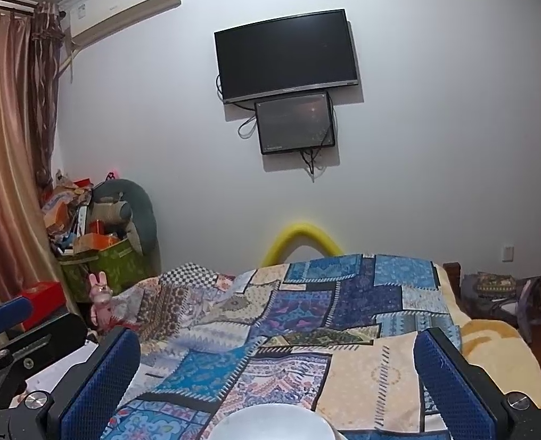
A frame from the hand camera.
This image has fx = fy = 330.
What distance is pixel (119, 173) from the camera at? Answer in m.
About 2.00m
i need the depth for the pink rabbit toy at (101, 296)
Answer in m.
About 1.14m
Estimate the distance from the camera to pixel (307, 77). Answer in m.
About 1.58m
